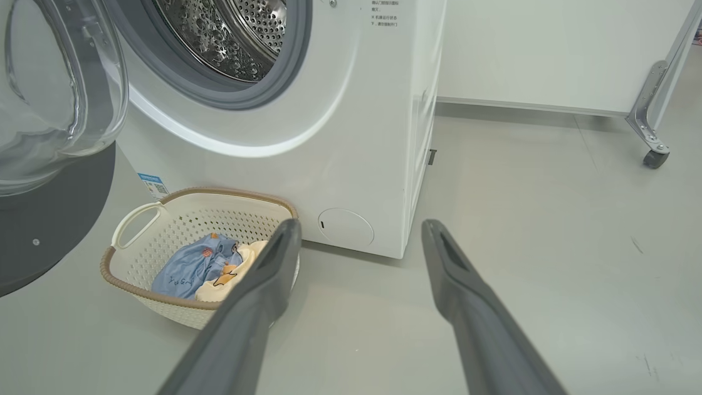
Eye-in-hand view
Q1. distance from camera to the caster leg at 653,153?
A1. roughly 78.9 cm

Q2. Tell me if the spot at pixel 341,367 is beyond 60 cm from the camera. (Y/N)
A2. N

Q3. Find the distance between the caster leg at 653,153 and the basket at 142,263.
A3. roughly 120.4 cm

Q4. the depth at the spot at pixel 228,253?
A4. roughly 57.6 cm

Q5. how far apart the spot at pixel 346,12 and the spot at pixel 139,330
A5. roughly 59.9 cm

Q6. i need the depth for the basket at 142,263
A6. roughly 51.6 cm

